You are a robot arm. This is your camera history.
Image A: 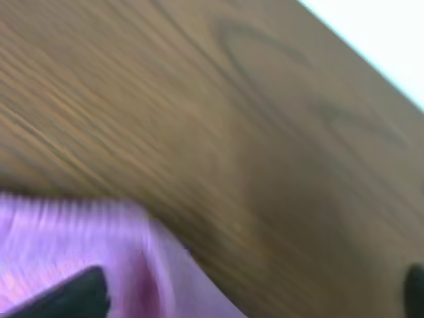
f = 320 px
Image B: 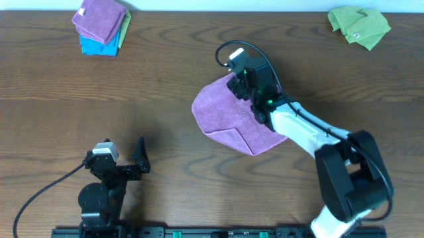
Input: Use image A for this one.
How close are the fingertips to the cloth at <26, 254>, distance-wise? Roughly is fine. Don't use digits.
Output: twelve centimetres
